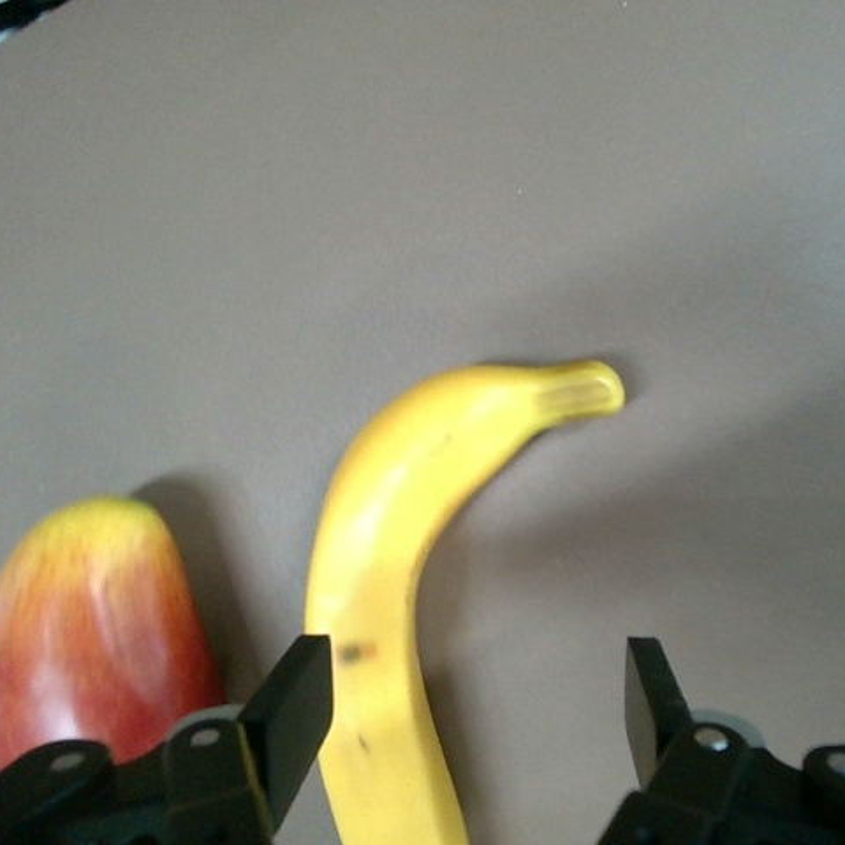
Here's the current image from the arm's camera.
<question>Looking at this frame, should the TCP go left to align with the banana @ x=433, y=448? (Y/N)</question>
<answer>Y</answer>
<question>Determine the left-right offset of the apple @ x=94, y=646 from the fingertips. Use centimeters.</question>
<answer>left 11.1</answer>
<question>I want to point straight at the banana @ x=433, y=448. In my camera view, up or down?</question>
<answer>up</answer>
<question>How much farther forward along the gripper's pointing direction is the apple @ x=94, y=646 than the fingertips? Use centimeters. Just the number.</question>
<answer>2.8</answer>
